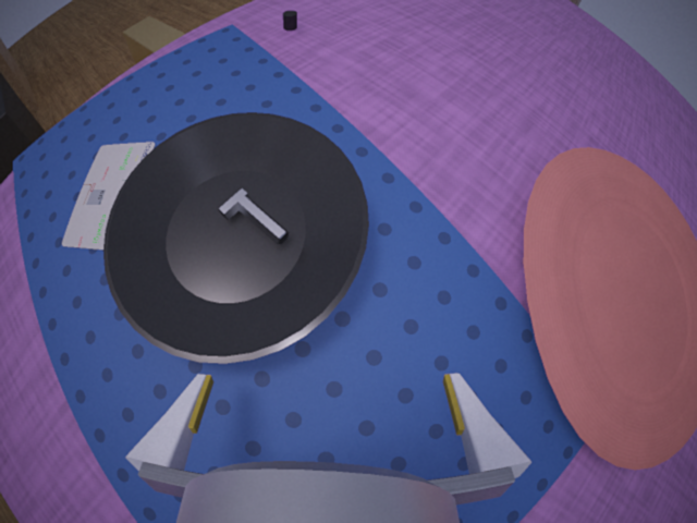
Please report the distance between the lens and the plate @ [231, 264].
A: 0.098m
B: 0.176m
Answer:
B
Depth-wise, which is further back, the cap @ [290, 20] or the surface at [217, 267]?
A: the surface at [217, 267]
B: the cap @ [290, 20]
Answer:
B
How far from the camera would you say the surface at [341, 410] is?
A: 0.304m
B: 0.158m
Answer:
B
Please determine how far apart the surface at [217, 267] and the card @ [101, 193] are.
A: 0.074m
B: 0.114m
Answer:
B
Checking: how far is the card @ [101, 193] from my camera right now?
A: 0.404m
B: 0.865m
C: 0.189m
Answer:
C
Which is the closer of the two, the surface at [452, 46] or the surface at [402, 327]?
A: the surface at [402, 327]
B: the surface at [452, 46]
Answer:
A
